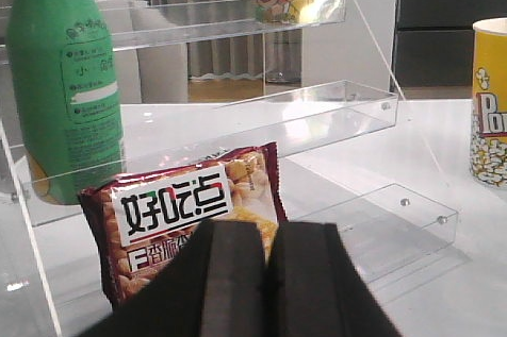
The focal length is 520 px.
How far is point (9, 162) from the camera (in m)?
0.331
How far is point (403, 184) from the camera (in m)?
0.616
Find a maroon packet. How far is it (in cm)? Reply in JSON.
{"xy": [178, 217], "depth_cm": 34.3}
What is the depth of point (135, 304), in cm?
7.8
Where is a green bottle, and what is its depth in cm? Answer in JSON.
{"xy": [61, 68], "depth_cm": 32.7}
